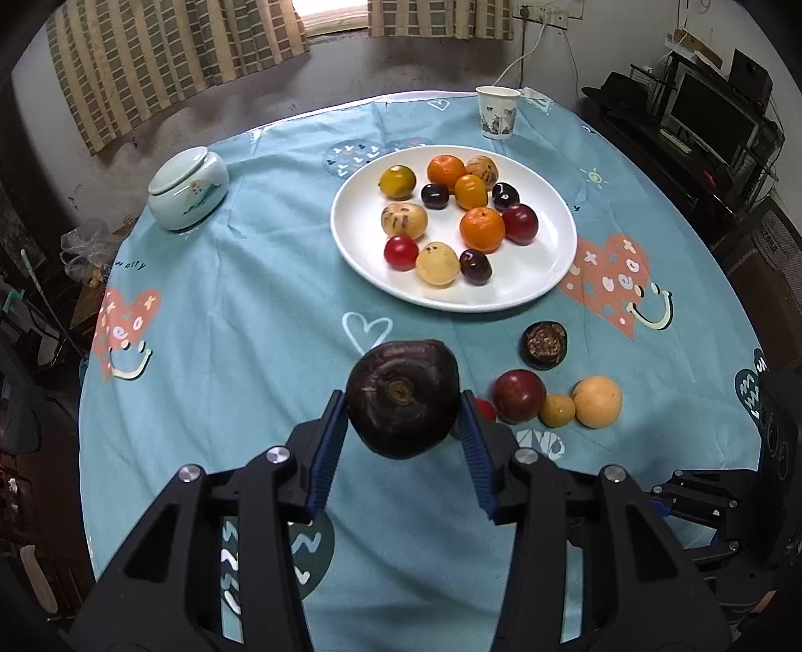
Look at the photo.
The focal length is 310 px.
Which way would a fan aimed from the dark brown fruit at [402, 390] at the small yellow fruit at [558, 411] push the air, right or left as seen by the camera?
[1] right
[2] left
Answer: 1
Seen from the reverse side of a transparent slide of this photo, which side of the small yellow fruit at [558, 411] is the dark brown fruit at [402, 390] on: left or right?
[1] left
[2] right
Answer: 2
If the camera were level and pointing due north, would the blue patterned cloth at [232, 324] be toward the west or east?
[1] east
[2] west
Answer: 2
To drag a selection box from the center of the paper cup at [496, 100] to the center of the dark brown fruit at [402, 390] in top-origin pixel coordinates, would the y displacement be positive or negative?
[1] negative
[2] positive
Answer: 2
